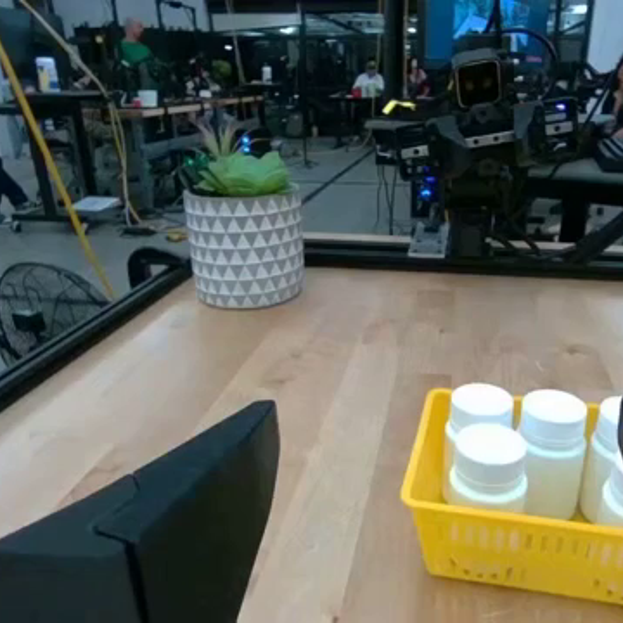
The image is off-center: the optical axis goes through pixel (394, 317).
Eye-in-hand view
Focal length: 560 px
Q1. Write the position of the bottle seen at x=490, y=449 relative to the camera as x, y, z, in cm, using the axes x right, y down, z forward.
A1. (4.9, 6.6, 28.2)

